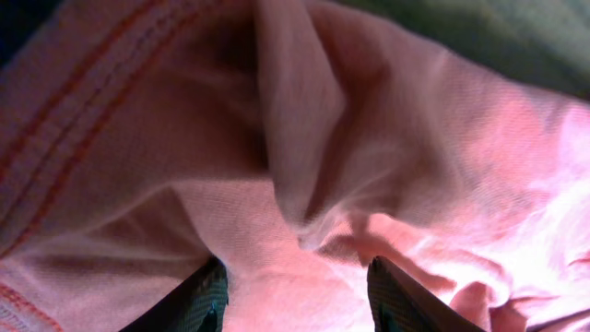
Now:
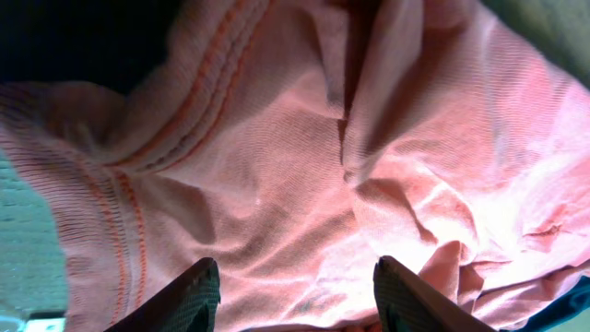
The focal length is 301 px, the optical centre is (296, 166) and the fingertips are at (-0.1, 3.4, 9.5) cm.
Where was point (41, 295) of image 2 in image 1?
out of view
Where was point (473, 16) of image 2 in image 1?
[399, 57]
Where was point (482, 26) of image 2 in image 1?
[424, 64]
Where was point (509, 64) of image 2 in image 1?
[473, 101]
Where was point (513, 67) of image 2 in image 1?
[479, 105]
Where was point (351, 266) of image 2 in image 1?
[353, 324]
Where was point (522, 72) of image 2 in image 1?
[493, 108]
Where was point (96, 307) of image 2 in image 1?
out of view
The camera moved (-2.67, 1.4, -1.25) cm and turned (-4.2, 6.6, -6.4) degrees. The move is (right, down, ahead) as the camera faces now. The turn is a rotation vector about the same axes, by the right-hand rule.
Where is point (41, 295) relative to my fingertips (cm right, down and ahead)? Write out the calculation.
Same point in image 1: out of view, so can't triangulate
Depth ≈ 9.6 cm
Right of the camera ≈ -8.3 cm
Down from the camera ≈ 4.2 cm
From the fingertips = (right, down, depth) - fingertips = (-8.3, 4.2, 9.6) - (-0.1, 3.4, 9.5) = (-8.2, 0.8, 0.1) cm
Between the fingers? no
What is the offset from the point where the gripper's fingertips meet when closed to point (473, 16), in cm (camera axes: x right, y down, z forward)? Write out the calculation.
Same point in image 1: (399, 57)
Lens distortion: small
With the camera's turn undone = (399, 57) rotated by (4.2, -6.6, 6.4) degrees = (376, 46)
Disparity in x = 376 - 473 = -97 px
Pixels from centre = 376 - 296 = 80 px
Depth = (focal length * move right - pixels from centre * move ahead) / disparity = (301 * (-2.67) - 80 * (-1.25)) / (-97) = (-803.67 - (-100)) / (-97) = -703.67 / (-97) = 7.3 cm
Right of the camera = (x - centre x) * depth / focal length = (473 - 296) * 7.3 / 301 = 4.3 cm
Down from the camera = (y - centre y) * depth / focal length = (16 - 166) * 7.3 / 301 = -3.6 cm
From the fingertips = (right, down, depth) - fingertips = (4.3, -3.6, 7.3) - (-0.1, 3.4, 9.5) = (4.4, -7.0, -2.2) cm
Between the fingers? no
